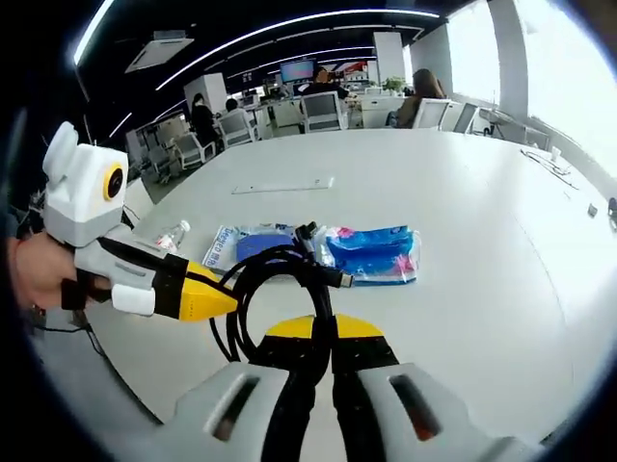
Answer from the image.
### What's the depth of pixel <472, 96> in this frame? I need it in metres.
2.111 metres.

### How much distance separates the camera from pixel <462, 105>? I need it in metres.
2.386 metres.

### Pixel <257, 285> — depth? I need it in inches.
6.3 inches.

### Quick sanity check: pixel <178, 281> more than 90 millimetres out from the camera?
Yep.

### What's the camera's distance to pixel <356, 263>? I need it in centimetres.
28.7 centimetres.

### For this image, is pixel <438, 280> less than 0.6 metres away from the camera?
Yep.

